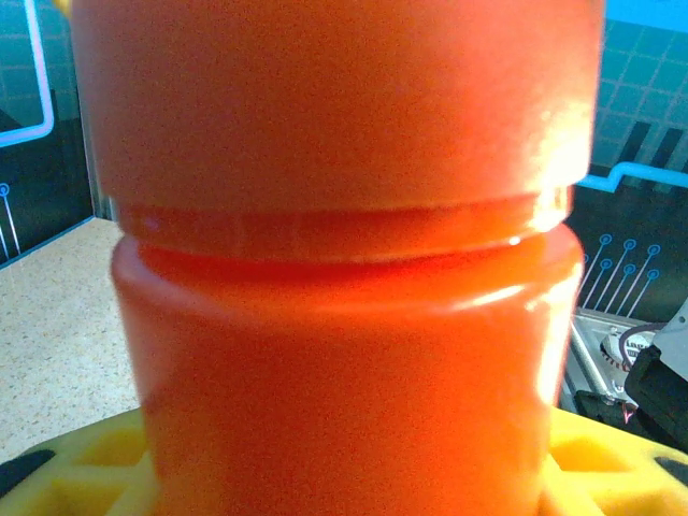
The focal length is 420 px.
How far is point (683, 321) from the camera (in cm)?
33.0
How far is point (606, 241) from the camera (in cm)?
63.0
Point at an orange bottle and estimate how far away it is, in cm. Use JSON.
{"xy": [338, 176], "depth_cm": 4.3}
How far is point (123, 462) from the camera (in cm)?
6.7
